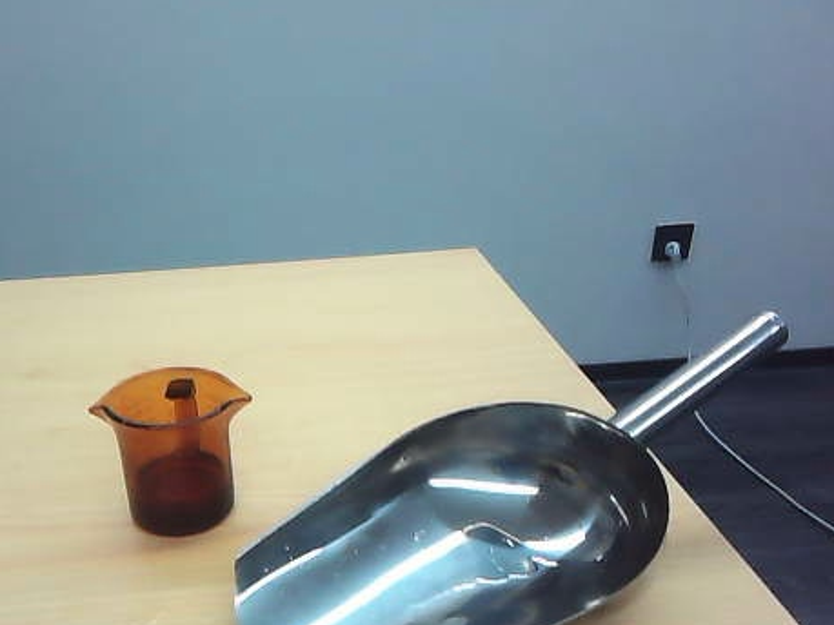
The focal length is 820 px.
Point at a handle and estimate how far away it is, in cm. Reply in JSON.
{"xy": [765, 333], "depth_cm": 37.3}
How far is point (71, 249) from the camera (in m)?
1.791
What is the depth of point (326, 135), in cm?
169.5
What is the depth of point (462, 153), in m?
1.738
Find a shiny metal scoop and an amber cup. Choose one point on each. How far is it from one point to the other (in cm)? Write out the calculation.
Shiny metal scoop: pixel (498, 520), depth ≈ 34.6 cm
Amber cup: pixel (188, 502), depth ≈ 37.5 cm
Difference in the image plane ≈ 13.4 cm
Depth difference = 37.5 − 34.6 = 2.9 cm
Total distance = √(difference in the image plane² + depth difference²) = √(13.4² + 2.9²) = 13.7 cm
